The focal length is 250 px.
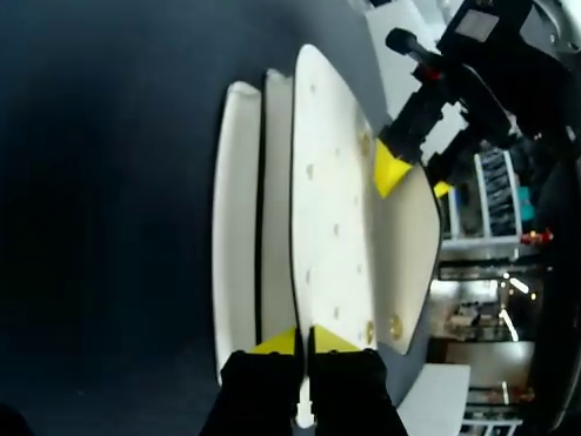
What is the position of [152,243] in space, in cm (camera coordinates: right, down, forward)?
(-6.5, 1.1, 10.5)

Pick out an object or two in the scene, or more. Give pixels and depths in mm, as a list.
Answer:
- white bag [326,200]: 128 mm

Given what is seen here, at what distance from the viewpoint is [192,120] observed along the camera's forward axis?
12.6 centimetres

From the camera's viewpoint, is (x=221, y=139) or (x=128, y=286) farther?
(x=221, y=139)

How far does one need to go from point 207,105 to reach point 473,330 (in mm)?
4234

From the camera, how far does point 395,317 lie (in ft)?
0.56

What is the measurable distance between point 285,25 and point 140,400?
321 millimetres

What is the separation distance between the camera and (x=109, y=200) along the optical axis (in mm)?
90

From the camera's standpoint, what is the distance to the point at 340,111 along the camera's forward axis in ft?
0.50

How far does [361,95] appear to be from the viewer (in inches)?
12.86

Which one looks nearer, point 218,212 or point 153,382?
point 153,382

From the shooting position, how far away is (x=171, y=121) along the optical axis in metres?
0.12

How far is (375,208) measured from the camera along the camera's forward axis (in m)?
0.19

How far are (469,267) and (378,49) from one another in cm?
263.3

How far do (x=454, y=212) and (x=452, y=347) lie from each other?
2458 mm

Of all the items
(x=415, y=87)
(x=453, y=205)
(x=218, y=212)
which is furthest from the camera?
(x=453, y=205)

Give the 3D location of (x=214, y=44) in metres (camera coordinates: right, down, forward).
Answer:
(-0.054, -0.123, 0.139)

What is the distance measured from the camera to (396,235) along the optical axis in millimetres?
179
